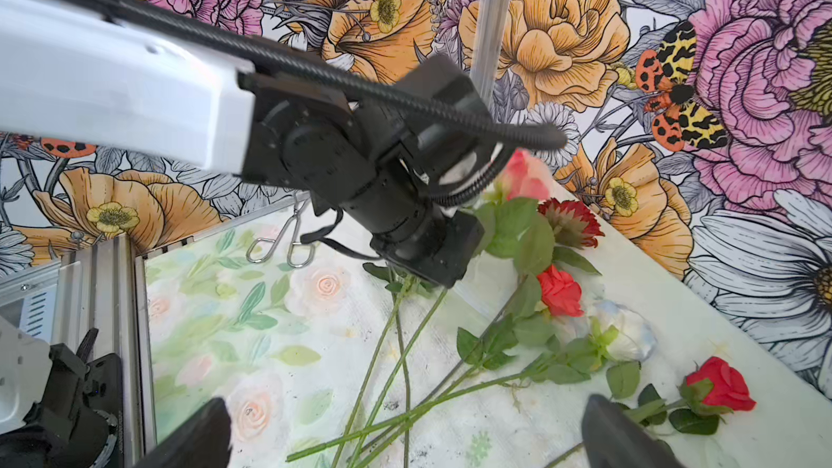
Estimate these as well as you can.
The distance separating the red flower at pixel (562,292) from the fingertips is 42.7 cm.
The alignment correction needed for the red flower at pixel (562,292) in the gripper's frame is 20.5 cm to the right and 21.1 cm down.
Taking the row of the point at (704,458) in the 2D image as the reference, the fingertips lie above it.
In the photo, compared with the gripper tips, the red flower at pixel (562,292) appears higher.
